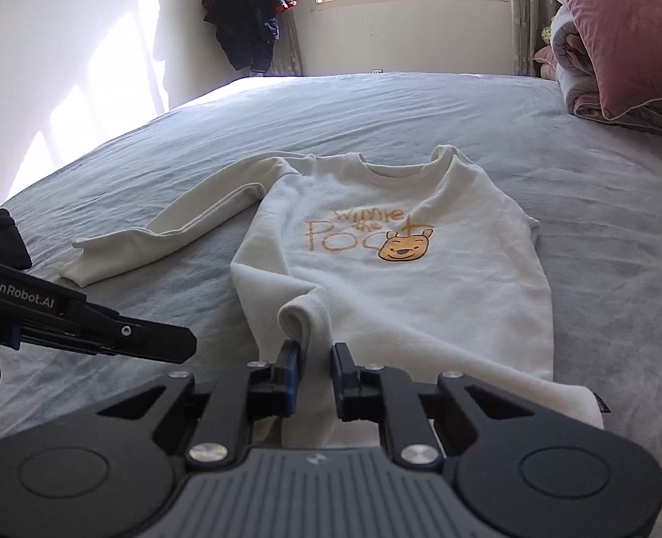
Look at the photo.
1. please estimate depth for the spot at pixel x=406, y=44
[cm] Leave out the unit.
213.1
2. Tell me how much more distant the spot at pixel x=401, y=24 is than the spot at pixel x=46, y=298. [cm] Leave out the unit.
194.6
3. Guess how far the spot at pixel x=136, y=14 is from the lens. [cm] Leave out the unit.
154.2
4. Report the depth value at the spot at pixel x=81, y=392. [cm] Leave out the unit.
23.2
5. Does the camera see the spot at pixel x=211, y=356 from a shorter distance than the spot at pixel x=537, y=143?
yes
